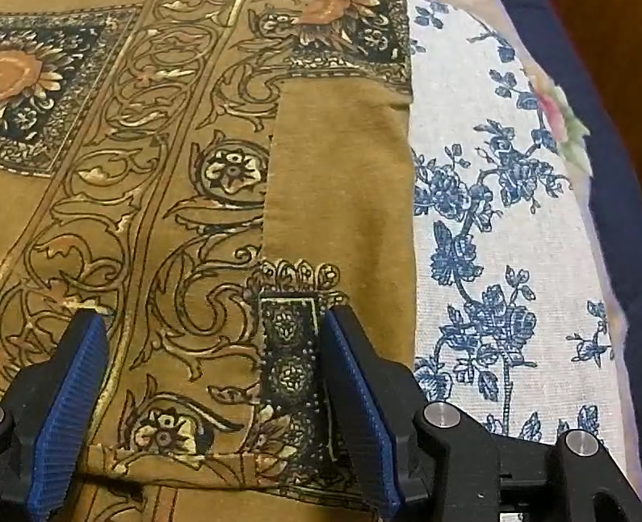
Input: Is point (101, 242) in excess of 10 inches from the lens?
a. Yes
b. No
Output: b
Input: How far off is point (374, 302) from whoever took this picture?
a. 4.8 inches
b. 10.5 inches
Output: a
Input: What's the distance to the bed located at (500, 159) from the camera position?
a. 4.4 inches
b. 7.4 inches
Output: b
Input: Estimate how far from the lens point (220, 241) is.
a. 18.3 inches
b. 4.8 inches
c. 35.8 inches
d. 9.3 inches
Output: b
